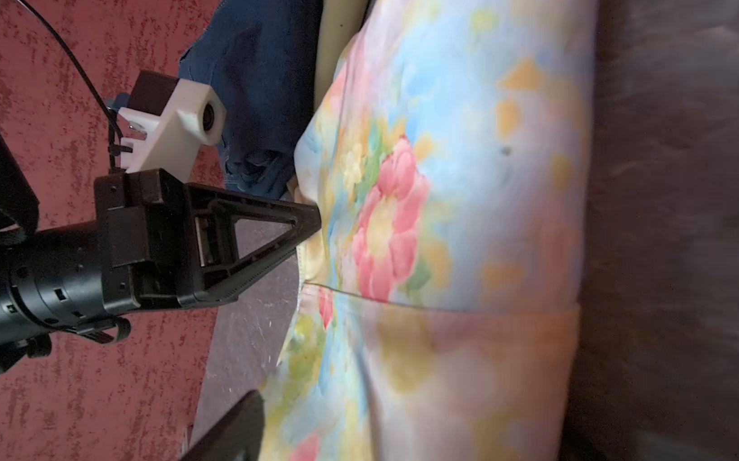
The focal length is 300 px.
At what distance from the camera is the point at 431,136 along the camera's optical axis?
81 millimetres

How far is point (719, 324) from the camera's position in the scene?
0.06 metres

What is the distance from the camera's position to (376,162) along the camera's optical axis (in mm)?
118

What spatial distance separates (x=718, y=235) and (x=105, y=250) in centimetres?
22.9

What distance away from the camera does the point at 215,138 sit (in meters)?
0.24

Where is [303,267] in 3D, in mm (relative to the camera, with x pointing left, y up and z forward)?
(45, -24, 213)

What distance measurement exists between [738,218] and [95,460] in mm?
784

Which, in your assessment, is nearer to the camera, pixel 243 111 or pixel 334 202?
pixel 334 202

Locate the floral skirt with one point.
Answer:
(450, 252)

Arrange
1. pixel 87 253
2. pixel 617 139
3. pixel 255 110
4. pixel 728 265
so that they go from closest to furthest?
pixel 728 265 < pixel 617 139 < pixel 87 253 < pixel 255 110

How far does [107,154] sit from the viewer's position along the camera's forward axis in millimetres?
447

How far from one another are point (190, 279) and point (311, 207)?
0.266 ft

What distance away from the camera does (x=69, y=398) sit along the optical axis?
0.48 m

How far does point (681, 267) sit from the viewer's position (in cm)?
6.9

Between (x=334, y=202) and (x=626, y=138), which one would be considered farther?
(x=334, y=202)

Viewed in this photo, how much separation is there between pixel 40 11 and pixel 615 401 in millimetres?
627

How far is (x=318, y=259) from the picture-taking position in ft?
0.66

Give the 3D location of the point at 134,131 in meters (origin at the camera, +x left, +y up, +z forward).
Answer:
(0.158, 0.062, 0.215)
